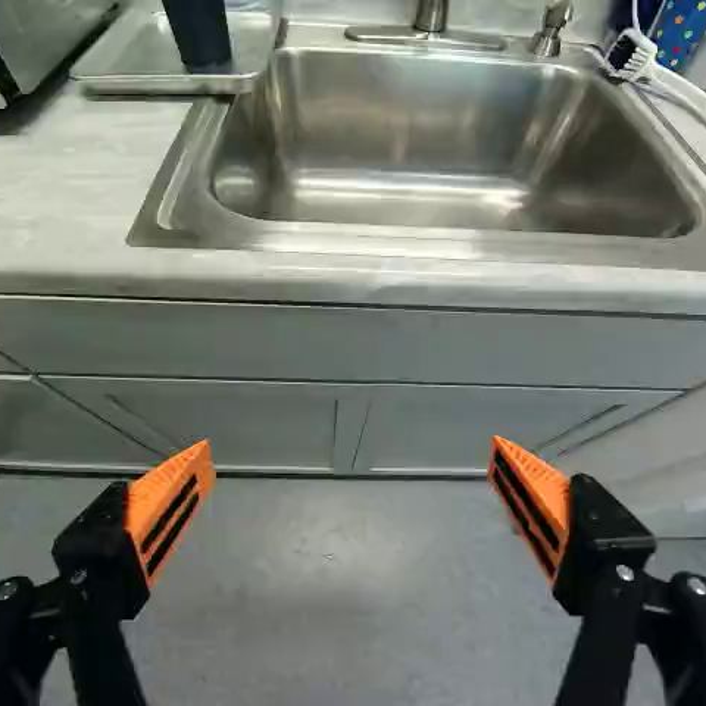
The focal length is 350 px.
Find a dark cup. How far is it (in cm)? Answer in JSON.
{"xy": [200, 34], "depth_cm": 43.2}
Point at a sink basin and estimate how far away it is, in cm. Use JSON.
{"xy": [452, 146], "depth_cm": 63.8}
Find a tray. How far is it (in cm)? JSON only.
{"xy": [105, 69], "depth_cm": 41.6}
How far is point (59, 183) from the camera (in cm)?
34.8
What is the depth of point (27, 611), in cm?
9.8
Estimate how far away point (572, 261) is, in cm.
32.9
